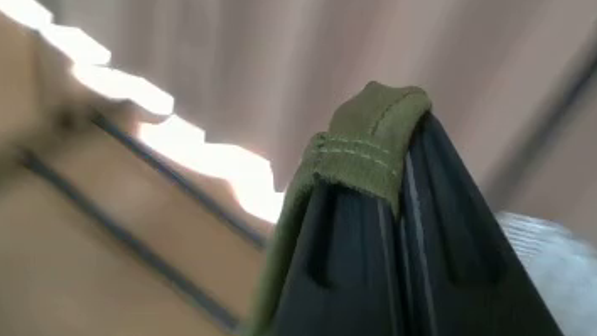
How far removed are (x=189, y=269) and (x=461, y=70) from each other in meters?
0.548

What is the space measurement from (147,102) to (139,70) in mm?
76

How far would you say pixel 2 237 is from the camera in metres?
0.919

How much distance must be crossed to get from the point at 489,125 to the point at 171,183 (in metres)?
0.587

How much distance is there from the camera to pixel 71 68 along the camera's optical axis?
3.804 ft

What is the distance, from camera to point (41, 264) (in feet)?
2.963

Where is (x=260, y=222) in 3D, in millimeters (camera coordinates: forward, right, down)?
(1024, -67, 99)

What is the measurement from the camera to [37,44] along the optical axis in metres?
1.140

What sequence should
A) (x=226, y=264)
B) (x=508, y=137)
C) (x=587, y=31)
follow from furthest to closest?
(x=226, y=264), (x=508, y=137), (x=587, y=31)

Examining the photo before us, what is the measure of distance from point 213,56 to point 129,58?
192mm

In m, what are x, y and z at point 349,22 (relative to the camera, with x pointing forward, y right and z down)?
(0.749, 0.072, -0.201)

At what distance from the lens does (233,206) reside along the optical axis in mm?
1031

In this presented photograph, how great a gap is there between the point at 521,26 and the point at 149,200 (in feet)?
2.272

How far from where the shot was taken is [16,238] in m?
0.921

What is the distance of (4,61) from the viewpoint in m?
1.135

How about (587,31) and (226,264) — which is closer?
(587,31)

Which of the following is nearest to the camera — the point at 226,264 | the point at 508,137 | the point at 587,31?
the point at 587,31

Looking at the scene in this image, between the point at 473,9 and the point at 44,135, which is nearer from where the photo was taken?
the point at 473,9

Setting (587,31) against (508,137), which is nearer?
(587,31)

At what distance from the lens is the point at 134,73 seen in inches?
41.17

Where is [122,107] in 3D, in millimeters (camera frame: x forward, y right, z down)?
(1117, -348, -122)

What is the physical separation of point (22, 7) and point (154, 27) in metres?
0.336

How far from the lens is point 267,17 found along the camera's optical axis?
0.829m
